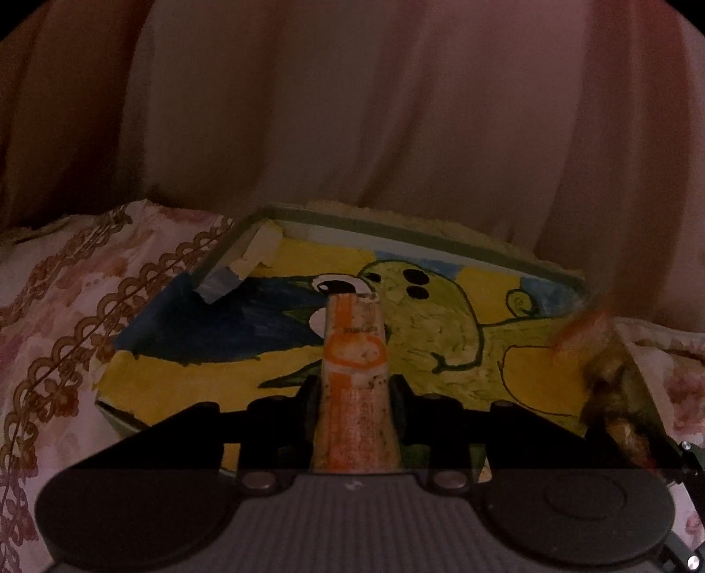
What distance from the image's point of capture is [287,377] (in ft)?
0.633

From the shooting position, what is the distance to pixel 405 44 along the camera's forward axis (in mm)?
279

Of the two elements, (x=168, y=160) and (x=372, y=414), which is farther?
(x=168, y=160)

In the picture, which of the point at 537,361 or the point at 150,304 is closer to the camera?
the point at 150,304

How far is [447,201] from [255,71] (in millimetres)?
290

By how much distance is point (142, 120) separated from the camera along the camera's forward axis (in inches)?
11.30

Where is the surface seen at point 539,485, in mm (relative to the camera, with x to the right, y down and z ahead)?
(38, 37, 52)

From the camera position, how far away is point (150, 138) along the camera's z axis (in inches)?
11.94

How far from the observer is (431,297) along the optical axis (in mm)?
279

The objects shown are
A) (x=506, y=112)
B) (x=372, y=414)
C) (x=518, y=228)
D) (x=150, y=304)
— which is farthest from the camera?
(x=518, y=228)

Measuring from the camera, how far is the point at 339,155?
0.380m

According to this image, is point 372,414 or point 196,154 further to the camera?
point 196,154

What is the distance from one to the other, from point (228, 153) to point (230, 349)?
0.285m

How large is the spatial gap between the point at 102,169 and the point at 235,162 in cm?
21.2

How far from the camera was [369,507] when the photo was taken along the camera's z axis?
52mm

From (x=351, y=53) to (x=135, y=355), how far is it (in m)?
0.372

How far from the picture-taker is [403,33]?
0.272 meters

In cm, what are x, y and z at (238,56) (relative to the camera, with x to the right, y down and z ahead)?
(-13.4, -28.4, 27.6)

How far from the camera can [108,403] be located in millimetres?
114

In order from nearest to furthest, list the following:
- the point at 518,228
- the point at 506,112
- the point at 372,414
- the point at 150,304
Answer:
the point at 372,414
the point at 150,304
the point at 506,112
the point at 518,228

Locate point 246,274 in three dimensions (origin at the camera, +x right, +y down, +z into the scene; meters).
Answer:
(-0.086, -0.024, 0.249)

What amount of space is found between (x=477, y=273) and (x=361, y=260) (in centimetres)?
11.7

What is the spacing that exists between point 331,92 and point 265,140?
4.23 inches
